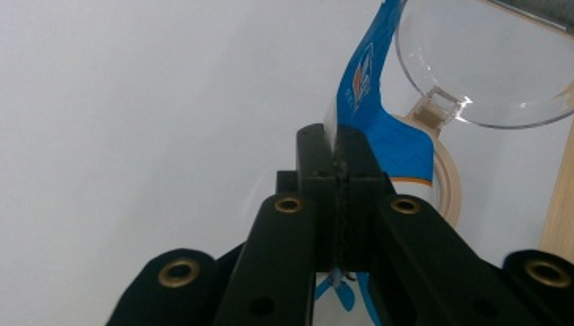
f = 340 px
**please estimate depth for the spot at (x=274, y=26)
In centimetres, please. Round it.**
30

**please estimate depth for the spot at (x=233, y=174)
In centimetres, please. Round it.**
27

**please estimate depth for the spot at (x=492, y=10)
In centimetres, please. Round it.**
31

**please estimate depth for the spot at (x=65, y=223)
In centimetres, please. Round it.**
26

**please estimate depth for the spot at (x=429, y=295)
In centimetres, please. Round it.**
5

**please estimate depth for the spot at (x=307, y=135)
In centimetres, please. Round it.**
12

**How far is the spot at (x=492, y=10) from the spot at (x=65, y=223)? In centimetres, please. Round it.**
40

